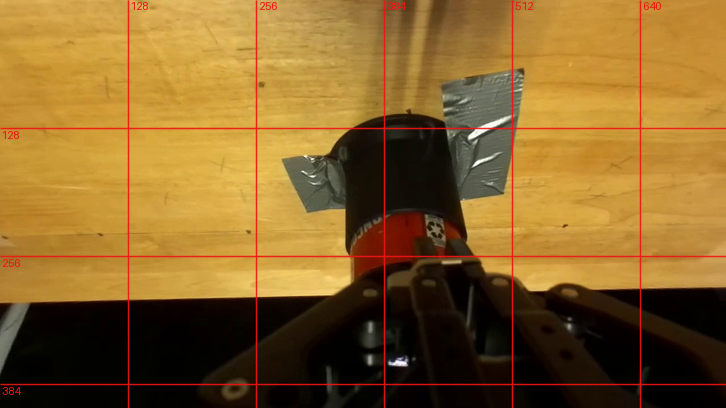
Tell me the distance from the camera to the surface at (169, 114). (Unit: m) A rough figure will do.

about 0.27 m

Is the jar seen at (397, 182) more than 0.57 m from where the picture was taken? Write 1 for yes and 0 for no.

0

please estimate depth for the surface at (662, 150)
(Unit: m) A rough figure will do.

about 0.31 m

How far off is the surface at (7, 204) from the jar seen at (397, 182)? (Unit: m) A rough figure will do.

about 0.33 m

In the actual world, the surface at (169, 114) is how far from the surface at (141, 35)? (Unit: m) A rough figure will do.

about 0.06 m

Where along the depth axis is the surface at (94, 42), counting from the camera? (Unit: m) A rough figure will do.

about 0.23 m

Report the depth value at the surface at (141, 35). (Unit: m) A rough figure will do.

about 0.22 m

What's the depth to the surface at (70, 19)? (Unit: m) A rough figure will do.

about 0.22 m

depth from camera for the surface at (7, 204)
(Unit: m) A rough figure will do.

about 0.34 m

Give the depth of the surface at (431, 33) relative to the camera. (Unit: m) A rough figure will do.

about 0.23 m

